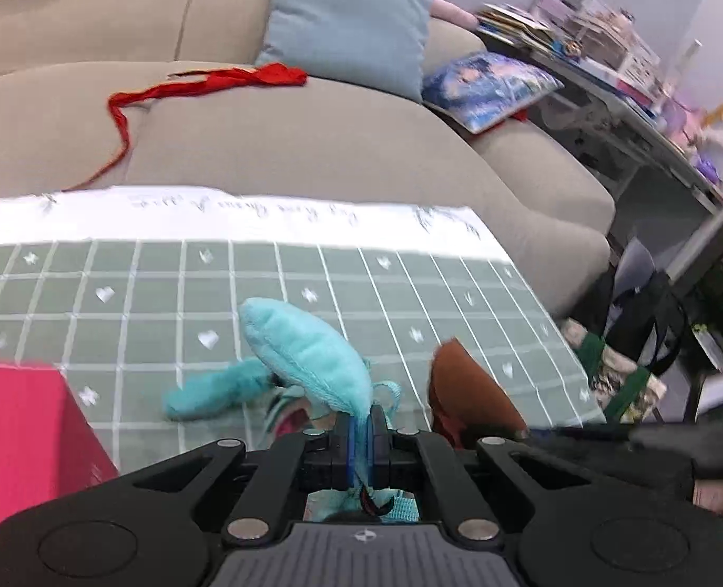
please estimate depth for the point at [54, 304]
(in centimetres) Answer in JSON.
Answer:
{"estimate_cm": 26.3}
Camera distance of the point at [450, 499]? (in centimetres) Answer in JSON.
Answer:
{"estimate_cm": 6.6}
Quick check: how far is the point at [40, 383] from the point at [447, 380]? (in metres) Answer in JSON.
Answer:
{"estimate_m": 0.226}
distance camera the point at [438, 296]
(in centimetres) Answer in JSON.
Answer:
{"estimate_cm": 42.7}
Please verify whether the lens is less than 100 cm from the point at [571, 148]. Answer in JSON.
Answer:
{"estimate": false}
